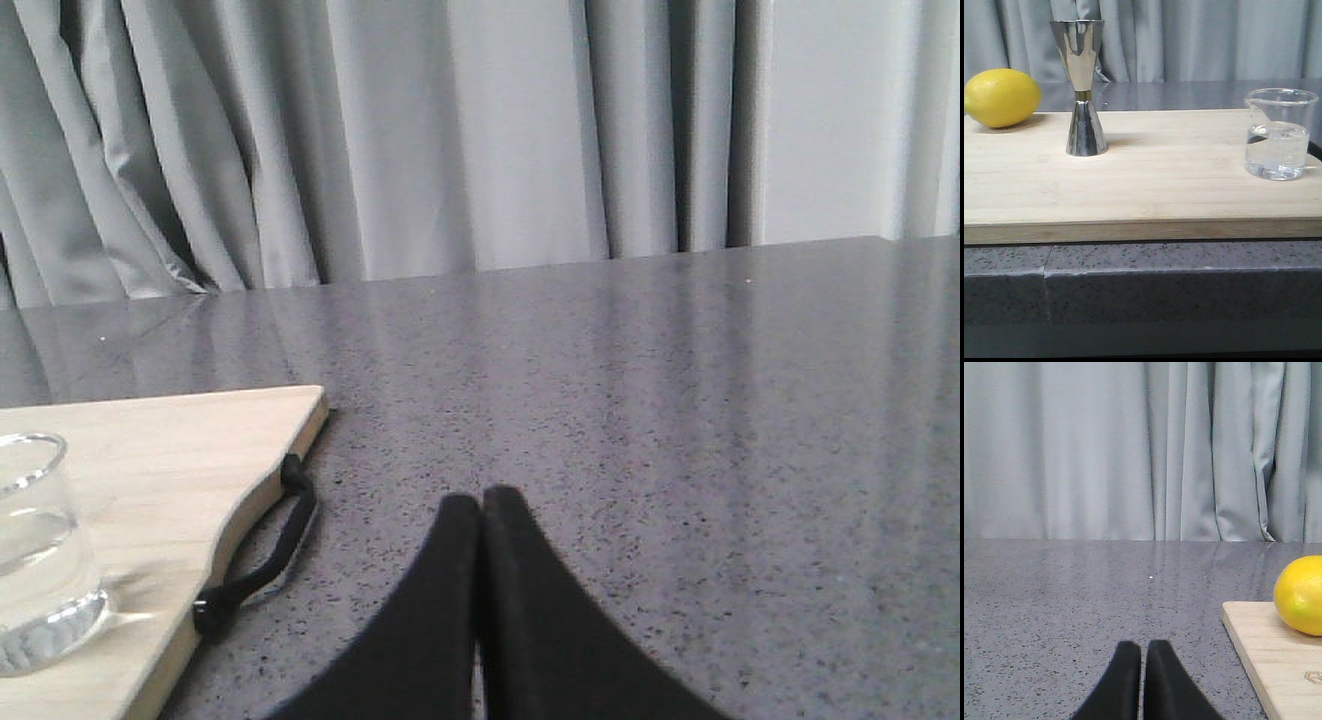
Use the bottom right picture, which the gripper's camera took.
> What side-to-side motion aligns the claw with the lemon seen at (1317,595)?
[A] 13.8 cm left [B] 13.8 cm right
[B]
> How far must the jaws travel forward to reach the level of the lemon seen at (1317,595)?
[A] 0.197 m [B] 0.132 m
[A]
